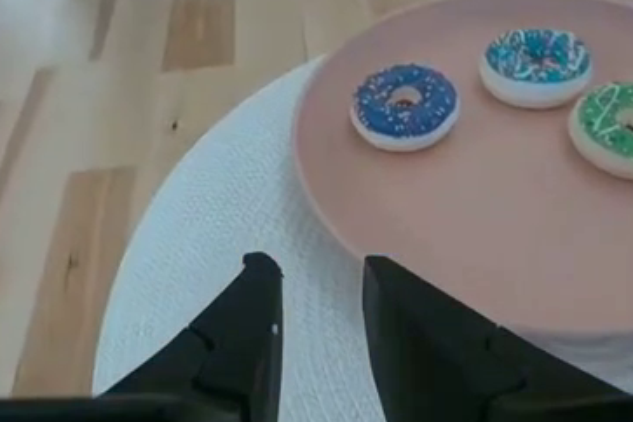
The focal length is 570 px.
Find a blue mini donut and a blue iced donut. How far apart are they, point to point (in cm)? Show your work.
Blue mini donut: pixel (536, 54), depth ≈ 26.5 cm
Blue iced donut: pixel (403, 98), depth ≈ 26.4 cm
Gap in the image plane ≈ 6.7 cm
Depth gap = 26.5 - 26.4 = 0.1 cm
Total distance = √(gap in the image plane² + depth gap²) = √(6.7² + 0.1²) = 6.7 cm
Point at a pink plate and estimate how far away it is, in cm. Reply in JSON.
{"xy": [583, 253], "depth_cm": 21.3}
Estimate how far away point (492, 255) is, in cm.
21.8
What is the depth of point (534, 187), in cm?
23.7
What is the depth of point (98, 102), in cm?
33.6
